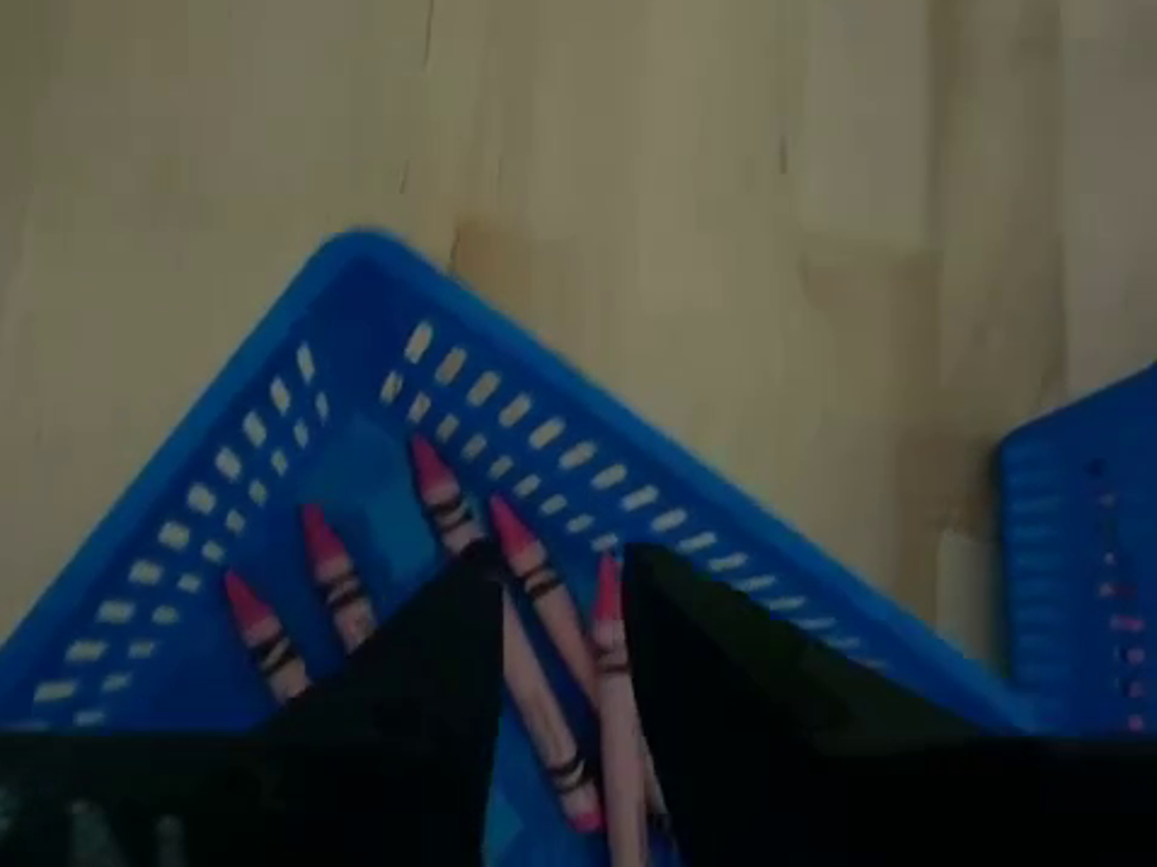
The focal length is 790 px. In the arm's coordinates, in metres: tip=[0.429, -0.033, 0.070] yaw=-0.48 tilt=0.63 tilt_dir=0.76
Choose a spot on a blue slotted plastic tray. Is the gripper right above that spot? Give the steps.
Blue slotted plastic tray: at (378, 359)
Going straight down, the gripper lands at: (477, 602)
Offset right in the image ≈ -0.026 m
Offset up in the image ≈ 0.044 m
Image right, in the arm's axes = (cos(yaw), sin(yaw)) = (cos(-0.48), sin(-0.48)) = (0.887, -0.462)
Image up, in the arm's axes = (-sin(yaw), cos(yaw)) = (0.462, 0.887)
Move = offset right * image right + offset up * image up = -0.026 * (0.887, -0.462) + 0.044 * (0.462, 0.887) = (-0.003, 0.051) m
New position = tip + move = (0.429, -0.033) + (-0.003, 0.051) = (0.426, 0.018) m
Length of the move = sqrt((-0.003)^2 + 0.051^2) = 0.051 m
Lined up (within 0.02 m)? 0.051 >= 0.02, so no
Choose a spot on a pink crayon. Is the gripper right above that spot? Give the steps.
Pink crayon: at (340, 582)
Going straight down, the gripper lands at: (477, 602)
Offset right in the image ≈ -0.030 m
Offset up in the image ≈ 0.004 m
Image right, in the arm's axes = (cos(yaw), sin(yaw)) = (cos(-0.48), sin(-0.48)) = (0.887, -0.462)
Image up, in the arm's axes = (-sin(yaw), cos(yaw)) = (0.462, 0.887)
Move = offset right * image right + offset up * image up = -0.030 * (0.887, -0.462) + 0.004 * (0.462, 0.887) = (-0.025, 0.017) m
New position = tip + move = (0.429, -0.033) + (-0.025, 0.017) = (0.404, -0.016) m
Length of the move = sqrt((-0.025)^2 + 0.017^2) = 0.030 m
Lined up (within 0.02 m)? 0.030 >= 0.02, so no
